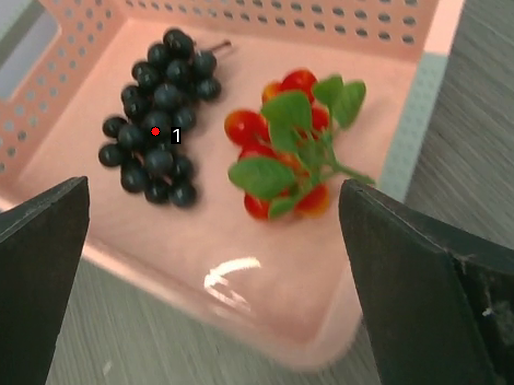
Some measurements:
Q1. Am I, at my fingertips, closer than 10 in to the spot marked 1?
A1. yep

